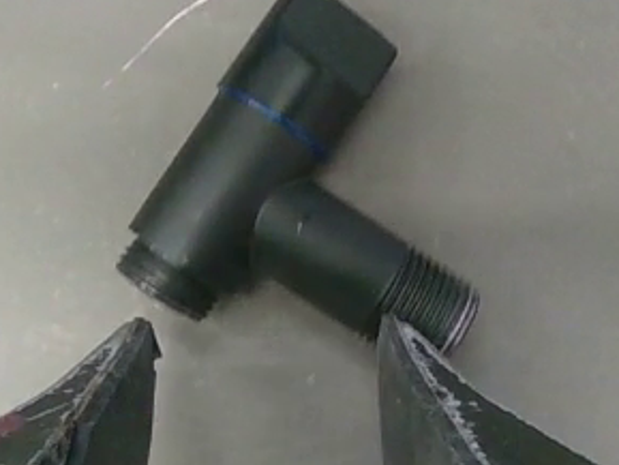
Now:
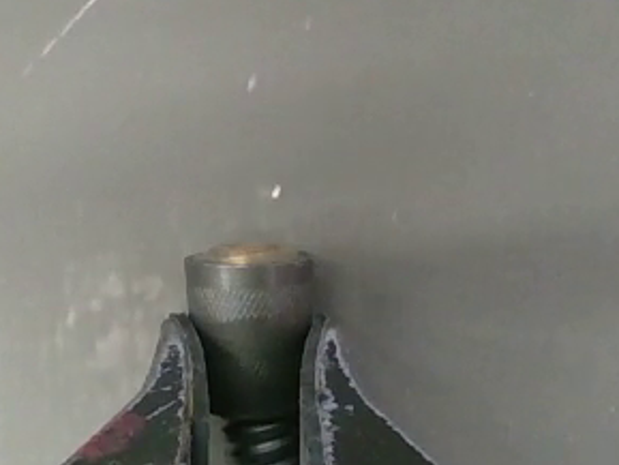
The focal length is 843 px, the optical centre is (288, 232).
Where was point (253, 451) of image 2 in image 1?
moved
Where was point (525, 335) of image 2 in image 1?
[550, 359]
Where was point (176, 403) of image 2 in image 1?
on the gripper
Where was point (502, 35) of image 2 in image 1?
[549, 78]
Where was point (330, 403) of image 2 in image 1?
on the gripper
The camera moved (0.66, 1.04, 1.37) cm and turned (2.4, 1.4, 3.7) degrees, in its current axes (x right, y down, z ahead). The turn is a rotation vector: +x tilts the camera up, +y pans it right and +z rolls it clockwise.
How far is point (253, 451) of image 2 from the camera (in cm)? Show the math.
Same point in image 1: it moved, so can't triangulate
Depth by eye ≈ 14.0 cm
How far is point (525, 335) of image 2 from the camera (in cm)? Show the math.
Same point in image 1: (550, 359)
Lens distortion: small
With the camera's turn undone = (550, 359) rotated by (-2.4, -1.4, -3.7) degrees = (538, 378)
Disparity in y = 378 - 335 = 43 px
Pixels from centre = 378 - 232 = 146 px
Depth = (focal length × move down - pixels from centre × move ahead) / disparity = (843 × 1.04 - 146 × 1.37) / 43 = (876.72 - 200.02) / 43 = 676.7 / 43 = 15.7 cm
